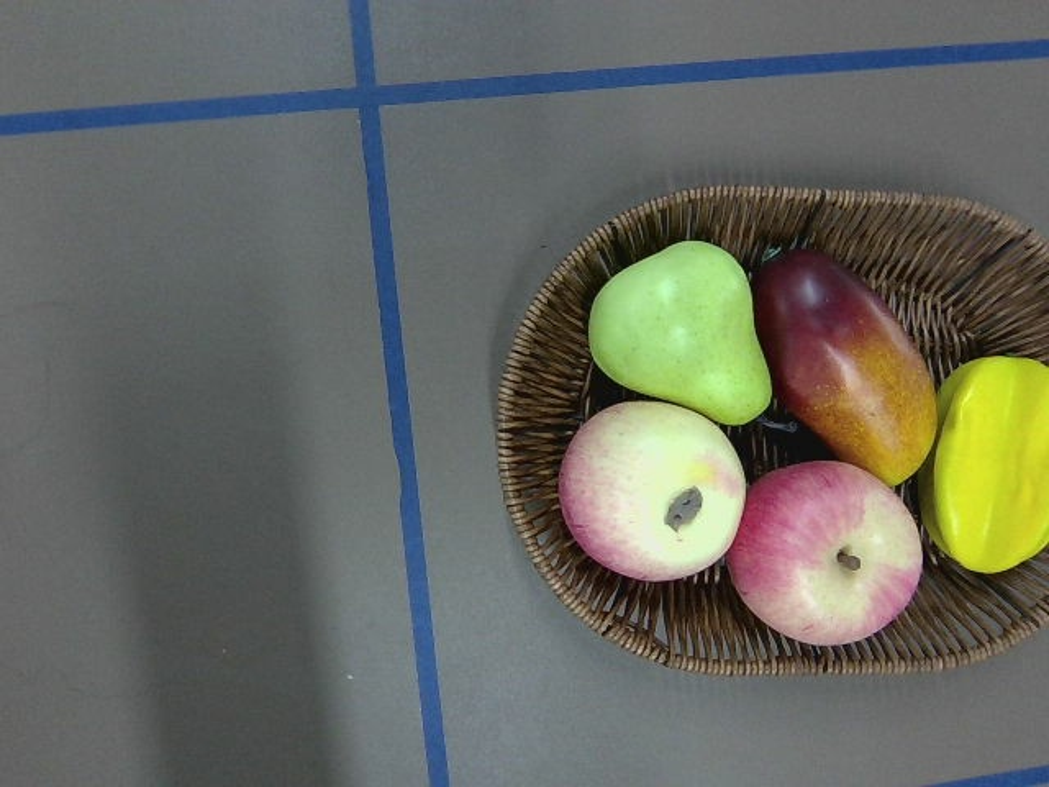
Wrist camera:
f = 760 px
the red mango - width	63 mm.
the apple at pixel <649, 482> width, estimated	80 mm.
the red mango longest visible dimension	113 mm.
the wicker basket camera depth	384 mm.
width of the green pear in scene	70 mm.
